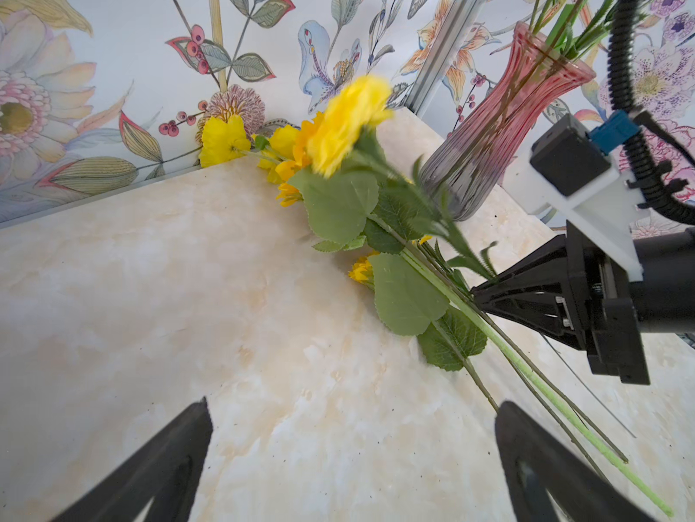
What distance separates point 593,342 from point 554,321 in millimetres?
24

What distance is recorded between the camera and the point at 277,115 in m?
0.386

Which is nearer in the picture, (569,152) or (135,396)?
(569,152)

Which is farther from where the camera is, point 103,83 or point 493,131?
point 493,131

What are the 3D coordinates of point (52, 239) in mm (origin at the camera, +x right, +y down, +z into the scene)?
(-230, -16, 233)

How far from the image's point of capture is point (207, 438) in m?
0.097

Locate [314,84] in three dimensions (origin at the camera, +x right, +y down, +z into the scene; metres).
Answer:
(-0.045, -0.227, 0.398)

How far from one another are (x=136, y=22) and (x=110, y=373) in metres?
0.237

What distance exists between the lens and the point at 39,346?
0.195 meters

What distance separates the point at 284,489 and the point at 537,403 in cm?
27.0

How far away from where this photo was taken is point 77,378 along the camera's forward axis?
193mm

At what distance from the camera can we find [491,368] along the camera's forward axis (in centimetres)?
31.5

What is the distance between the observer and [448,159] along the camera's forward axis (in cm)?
39.5

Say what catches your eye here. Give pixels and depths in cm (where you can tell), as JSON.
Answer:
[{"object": "vase", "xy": [504, 127], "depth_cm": 34.1}, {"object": "blurred yellow pompom flower", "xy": [346, 122]}]

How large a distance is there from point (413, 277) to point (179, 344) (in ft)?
0.660

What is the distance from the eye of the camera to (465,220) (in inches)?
17.75

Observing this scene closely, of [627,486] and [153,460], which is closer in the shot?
[153,460]

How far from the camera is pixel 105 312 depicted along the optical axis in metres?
0.218
